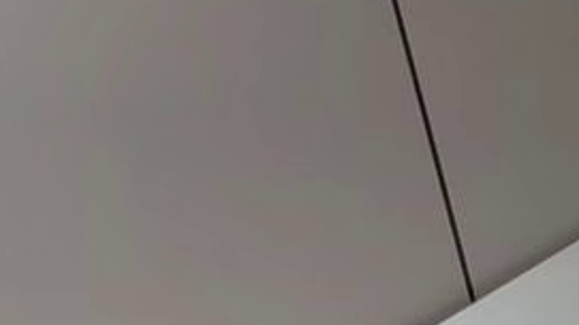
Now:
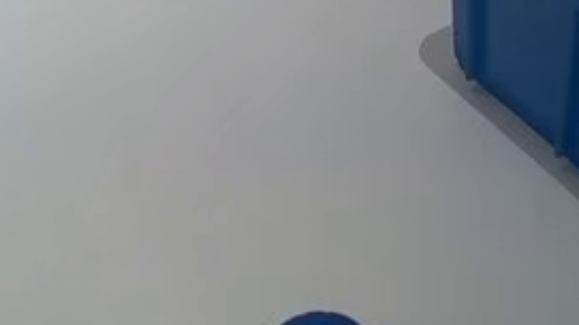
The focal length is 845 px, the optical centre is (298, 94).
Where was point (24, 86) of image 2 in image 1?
out of view
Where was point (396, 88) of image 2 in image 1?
out of view
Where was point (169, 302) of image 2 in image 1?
out of view
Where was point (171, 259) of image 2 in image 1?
out of view
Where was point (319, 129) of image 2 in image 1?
out of view
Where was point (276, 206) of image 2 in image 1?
out of view
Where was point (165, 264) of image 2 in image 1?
out of view
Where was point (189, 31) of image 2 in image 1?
out of view
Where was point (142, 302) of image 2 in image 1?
out of view
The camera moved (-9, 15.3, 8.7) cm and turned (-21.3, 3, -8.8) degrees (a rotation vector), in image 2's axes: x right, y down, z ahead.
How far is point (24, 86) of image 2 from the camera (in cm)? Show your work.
In image 1: out of view, so can't triangulate
Depth ≈ 30.3 cm
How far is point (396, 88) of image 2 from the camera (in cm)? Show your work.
In image 1: out of view, so can't triangulate
Depth ≈ 29.2 cm
